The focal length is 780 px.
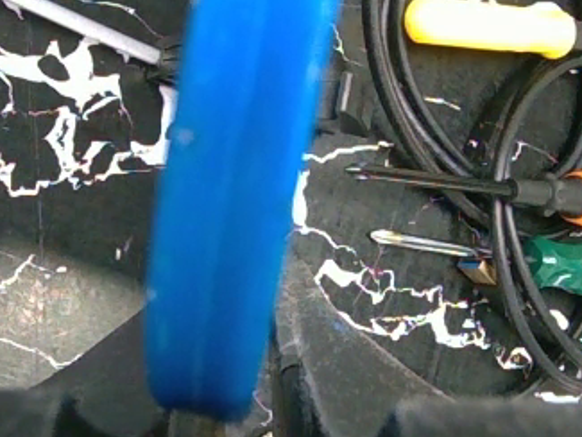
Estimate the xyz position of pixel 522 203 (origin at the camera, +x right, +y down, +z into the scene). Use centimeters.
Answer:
(8.7, -0.6, 29.7)

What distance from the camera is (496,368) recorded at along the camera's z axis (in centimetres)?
32.8

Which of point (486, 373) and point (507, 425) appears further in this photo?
point (486, 373)

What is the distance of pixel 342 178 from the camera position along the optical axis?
10.99 inches

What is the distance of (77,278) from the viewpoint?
0.226 m

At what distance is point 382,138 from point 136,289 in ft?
0.357

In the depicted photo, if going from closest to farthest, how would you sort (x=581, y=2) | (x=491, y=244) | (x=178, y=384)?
(x=178, y=384) → (x=491, y=244) → (x=581, y=2)

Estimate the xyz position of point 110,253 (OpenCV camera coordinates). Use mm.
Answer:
(-54, 10, 231)

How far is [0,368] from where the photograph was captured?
214 mm

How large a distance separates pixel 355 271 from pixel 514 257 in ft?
0.219

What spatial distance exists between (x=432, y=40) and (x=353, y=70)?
3.1 centimetres

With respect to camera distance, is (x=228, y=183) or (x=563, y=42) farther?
(x=563, y=42)

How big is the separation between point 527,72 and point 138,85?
0.588 feet

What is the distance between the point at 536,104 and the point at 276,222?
0.307 m

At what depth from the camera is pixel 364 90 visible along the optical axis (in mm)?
281

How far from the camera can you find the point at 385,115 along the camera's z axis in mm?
287

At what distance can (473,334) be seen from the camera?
1.049 ft

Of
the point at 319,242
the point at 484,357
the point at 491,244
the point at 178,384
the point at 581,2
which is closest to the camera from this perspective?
the point at 178,384

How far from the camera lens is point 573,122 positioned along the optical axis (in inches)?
13.95

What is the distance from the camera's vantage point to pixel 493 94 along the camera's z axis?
0.323 meters

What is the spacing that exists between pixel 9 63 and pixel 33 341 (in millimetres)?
79

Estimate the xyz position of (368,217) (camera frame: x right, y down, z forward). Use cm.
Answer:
(2.8, -0.1, 28.6)

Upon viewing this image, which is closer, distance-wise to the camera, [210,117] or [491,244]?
[210,117]
